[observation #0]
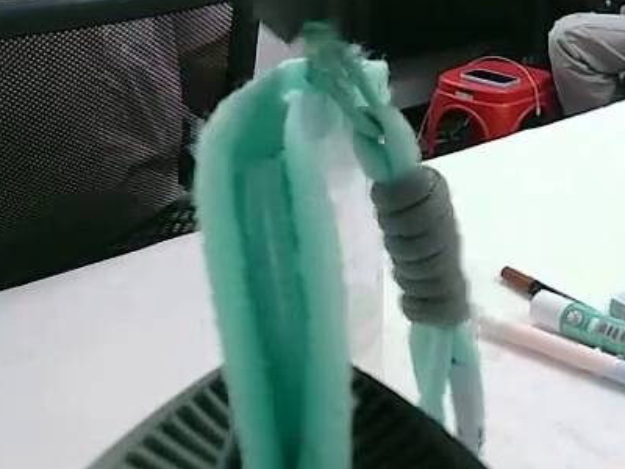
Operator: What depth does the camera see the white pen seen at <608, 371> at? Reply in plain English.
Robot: The depth at the white pen seen at <608, 371> is 39.1 centimeters.
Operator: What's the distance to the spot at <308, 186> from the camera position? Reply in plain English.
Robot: From the lens, the spot at <308, 186> is about 10.4 centimeters away.
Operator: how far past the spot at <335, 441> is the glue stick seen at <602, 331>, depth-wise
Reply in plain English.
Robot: Along the optical axis, the glue stick seen at <602, 331> is offset behind the spot at <335, 441> by 30.6 centimeters.
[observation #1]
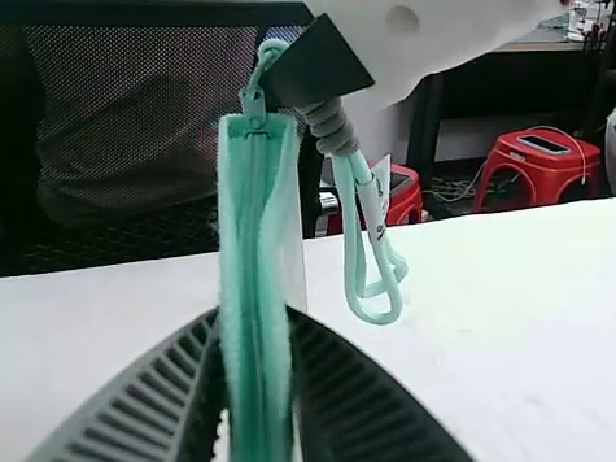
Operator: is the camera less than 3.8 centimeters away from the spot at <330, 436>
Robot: no
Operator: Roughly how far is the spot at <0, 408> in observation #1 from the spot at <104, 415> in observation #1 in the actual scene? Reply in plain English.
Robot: As the crow flies, the spot at <0, 408> in observation #1 to the spot at <104, 415> in observation #1 is 32.8 centimeters.
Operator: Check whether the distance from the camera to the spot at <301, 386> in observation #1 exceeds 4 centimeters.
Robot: yes
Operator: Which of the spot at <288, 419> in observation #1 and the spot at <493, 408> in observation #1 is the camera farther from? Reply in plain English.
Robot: Of the spot at <288, 419> in observation #1 and the spot at <493, 408> in observation #1, the one sitting further away is the spot at <493, 408> in observation #1.
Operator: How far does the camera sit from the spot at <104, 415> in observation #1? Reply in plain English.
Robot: The picture puts the spot at <104, 415> in observation #1 at a depth of 9.3 centimeters.
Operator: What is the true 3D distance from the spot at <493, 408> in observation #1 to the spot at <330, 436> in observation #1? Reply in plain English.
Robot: Measured in 3D, the distance from the spot at <493, 408> in observation #1 to the spot at <330, 436> in observation #1 is 33.8 centimeters.
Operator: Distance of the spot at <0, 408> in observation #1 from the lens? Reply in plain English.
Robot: The camera's distance to the spot at <0, 408> in observation #1 comes out to 36.7 centimeters.
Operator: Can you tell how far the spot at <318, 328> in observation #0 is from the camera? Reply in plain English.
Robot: The distance between the lens and the spot at <318, 328> in observation #0 is 10.4 centimeters.
